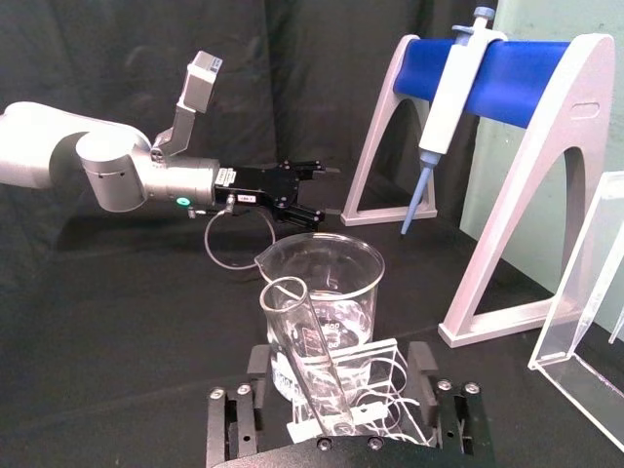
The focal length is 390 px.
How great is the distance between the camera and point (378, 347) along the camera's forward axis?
0.27 m

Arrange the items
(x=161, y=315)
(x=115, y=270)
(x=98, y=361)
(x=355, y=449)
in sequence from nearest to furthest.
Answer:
1. (x=355, y=449)
2. (x=98, y=361)
3. (x=161, y=315)
4. (x=115, y=270)

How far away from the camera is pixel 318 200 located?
2.333 feet

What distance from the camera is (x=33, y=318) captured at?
40.9cm

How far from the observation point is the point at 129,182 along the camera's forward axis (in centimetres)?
43.9

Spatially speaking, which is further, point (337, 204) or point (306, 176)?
point (337, 204)

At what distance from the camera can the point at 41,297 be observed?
0.44 meters

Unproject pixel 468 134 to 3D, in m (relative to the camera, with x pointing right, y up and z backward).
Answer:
(0.368, 0.236, -0.894)

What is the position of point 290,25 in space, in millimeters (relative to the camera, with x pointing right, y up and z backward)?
(-44, 435, -793)

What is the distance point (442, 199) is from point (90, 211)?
0.78 meters

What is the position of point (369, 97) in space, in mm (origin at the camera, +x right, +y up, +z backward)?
(134, 320, -889)

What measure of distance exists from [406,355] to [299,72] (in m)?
0.68

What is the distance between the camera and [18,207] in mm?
835

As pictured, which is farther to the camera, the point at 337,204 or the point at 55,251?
the point at 337,204

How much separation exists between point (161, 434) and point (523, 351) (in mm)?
335

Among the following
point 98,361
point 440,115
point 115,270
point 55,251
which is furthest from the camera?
point 55,251

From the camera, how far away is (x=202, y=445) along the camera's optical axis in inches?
11.29

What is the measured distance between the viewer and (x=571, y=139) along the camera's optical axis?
0.30m

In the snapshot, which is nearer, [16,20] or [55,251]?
[55,251]

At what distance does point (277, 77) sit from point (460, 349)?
2.238ft

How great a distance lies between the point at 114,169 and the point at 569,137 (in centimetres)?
43.7

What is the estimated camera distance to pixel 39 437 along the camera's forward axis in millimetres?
291

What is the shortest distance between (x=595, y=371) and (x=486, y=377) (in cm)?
9.5
